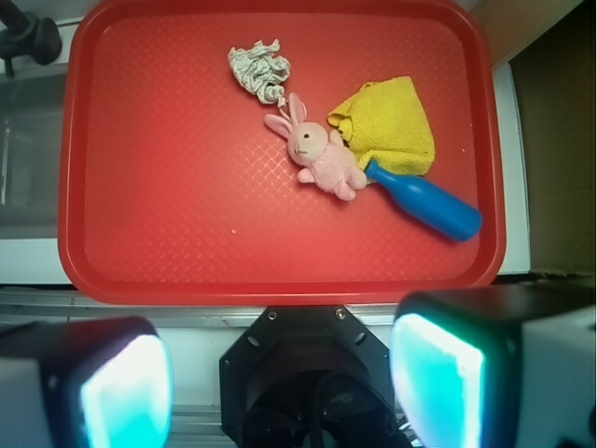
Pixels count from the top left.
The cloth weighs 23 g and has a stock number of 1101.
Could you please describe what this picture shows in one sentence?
A red tray holds a pink plush bunny, a yellow cloth, a blue bottle-shaped object and a crumpled whitish item, with parts of a gripper at the bottom of the view.
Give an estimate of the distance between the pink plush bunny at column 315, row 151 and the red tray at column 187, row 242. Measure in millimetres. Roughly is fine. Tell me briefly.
Close to 142 millimeters.
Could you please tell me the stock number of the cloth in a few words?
Stock number 1101
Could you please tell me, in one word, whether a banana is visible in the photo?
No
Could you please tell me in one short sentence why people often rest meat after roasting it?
Resting helps the meat keep more of its juices when it is cut.
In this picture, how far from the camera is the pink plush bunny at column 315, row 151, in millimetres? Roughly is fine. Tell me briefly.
Looks like 254 millimeters.
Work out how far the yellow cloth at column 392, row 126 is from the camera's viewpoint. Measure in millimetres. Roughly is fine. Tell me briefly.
Depth: 269 millimeters.
